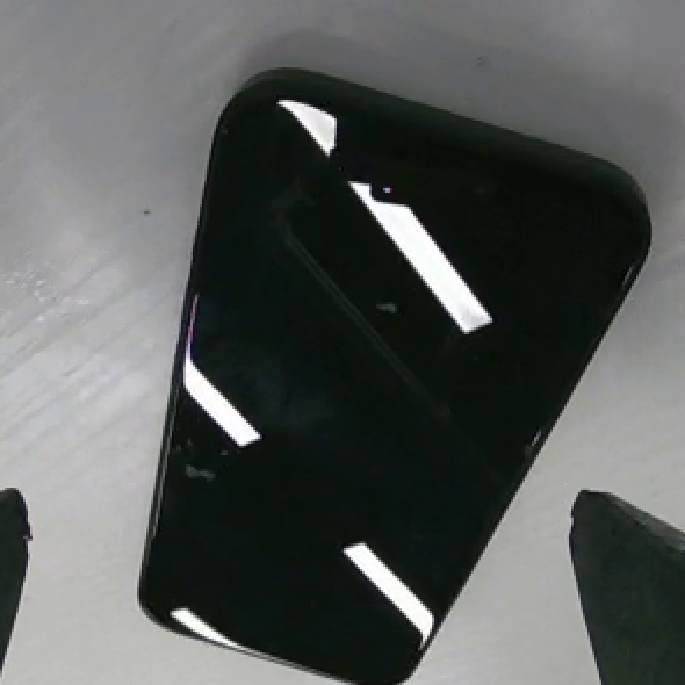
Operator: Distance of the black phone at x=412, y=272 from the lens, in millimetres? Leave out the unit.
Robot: 157
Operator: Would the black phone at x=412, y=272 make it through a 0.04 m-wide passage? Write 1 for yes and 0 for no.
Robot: 0
